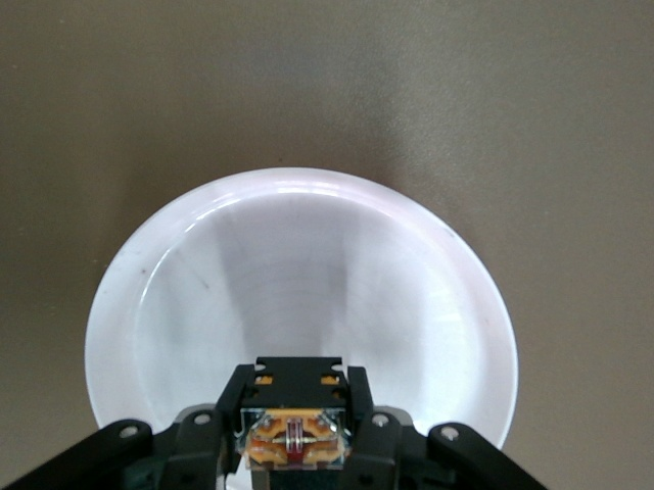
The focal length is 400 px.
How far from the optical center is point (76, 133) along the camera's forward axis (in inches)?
6.65

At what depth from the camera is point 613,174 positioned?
163mm

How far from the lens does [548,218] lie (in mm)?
168

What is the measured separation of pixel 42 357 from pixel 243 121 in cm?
15.4

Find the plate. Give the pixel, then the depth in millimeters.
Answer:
(296, 276), 173 millimeters

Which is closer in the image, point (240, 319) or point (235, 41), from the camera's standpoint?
point (235, 41)

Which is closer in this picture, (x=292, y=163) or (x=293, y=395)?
(x=293, y=395)

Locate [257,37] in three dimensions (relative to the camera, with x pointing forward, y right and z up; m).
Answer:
(0.157, -0.029, 0.084)

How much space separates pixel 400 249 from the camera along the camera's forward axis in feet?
0.542

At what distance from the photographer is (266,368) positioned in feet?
0.484

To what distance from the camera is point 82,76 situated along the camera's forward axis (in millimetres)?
163

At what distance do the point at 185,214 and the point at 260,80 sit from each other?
63mm

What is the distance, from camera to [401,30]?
15.4cm

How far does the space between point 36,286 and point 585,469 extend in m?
0.282

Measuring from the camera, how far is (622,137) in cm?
15.9

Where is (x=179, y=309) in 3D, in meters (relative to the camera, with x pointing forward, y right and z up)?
(0.180, -0.068, -0.029)

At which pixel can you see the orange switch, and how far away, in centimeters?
(294, 437), 12.6 centimeters

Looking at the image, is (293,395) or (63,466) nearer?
(63,466)

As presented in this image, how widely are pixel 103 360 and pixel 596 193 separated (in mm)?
227
